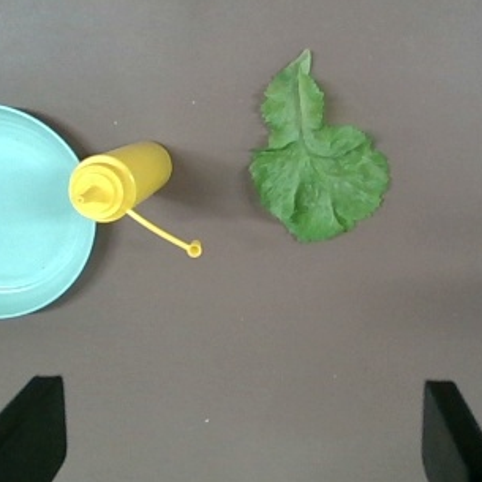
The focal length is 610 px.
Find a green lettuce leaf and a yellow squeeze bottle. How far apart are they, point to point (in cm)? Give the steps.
Green lettuce leaf: at (320, 176), depth: about 55.7 cm
Yellow squeeze bottle: at (108, 184), depth: about 41.2 cm
Gap in the image plane: about 15.0 cm
Depth gap = 55.7 - 41.2 = 14.5 cm
Total distance = sqrt(gap in the image plane^2 + depth gap^2) = sqrt(15.0^2 + 14.5^2) = 20.9 cm
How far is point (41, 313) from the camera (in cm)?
58.7
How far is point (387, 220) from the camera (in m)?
0.572
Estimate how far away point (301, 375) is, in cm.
59.5
